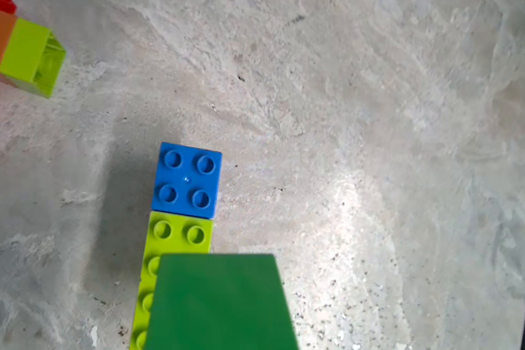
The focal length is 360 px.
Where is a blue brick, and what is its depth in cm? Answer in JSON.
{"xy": [186, 190], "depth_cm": 17.6}
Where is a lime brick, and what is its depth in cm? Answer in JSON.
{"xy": [35, 51], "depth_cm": 19.9}
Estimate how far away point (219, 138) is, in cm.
23.8
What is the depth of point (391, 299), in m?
0.244
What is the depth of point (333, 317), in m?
0.237
